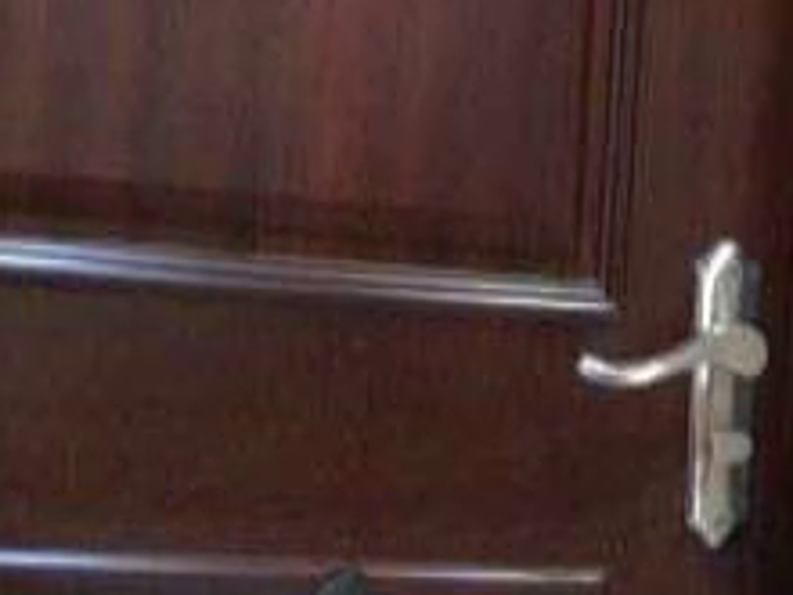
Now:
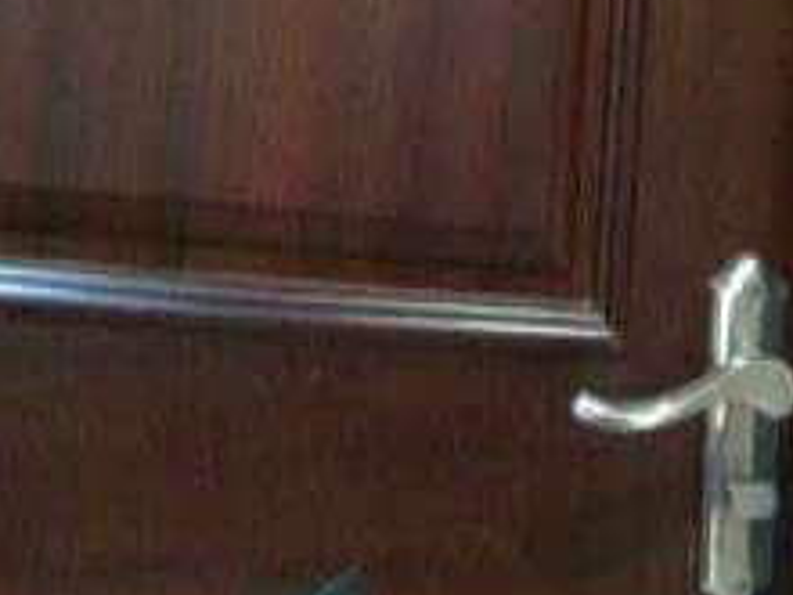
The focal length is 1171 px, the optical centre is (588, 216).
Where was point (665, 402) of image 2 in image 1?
[657, 363]
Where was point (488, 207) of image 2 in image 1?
[510, 199]
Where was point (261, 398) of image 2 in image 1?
[320, 359]
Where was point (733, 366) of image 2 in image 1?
[714, 332]
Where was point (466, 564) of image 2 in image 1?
[491, 499]
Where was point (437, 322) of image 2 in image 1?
[468, 296]
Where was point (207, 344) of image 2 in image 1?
[276, 314]
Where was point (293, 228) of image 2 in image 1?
[348, 217]
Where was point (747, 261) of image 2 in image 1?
[726, 245]
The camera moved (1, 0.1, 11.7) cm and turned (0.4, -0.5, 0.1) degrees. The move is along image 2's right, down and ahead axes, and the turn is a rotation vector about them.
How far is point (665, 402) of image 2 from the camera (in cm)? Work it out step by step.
In image 1: (657, 363)
Lens distortion: small, but non-square pixels can throw off triangulation
Depth by eye ≈ 59.1 cm
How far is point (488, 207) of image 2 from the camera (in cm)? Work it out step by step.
In image 1: (510, 199)
Lens distortion: small
Corrected for the turn = (510, 199) rotated by (-0.4, 0.5, -0.1) degrees = (520, 207)
Shift in x = 520 − 488 = 32 px
Pixels from centre = 520 − 588 = -68 px
Depth = (focal length × move right − pixels from centre × move ahead) / shift = (1171 × 1 − (-68) × 11.7) / 32 = (1171 − (-795.6)) / 32 = 1966.6 / 32 = 61.5 cm
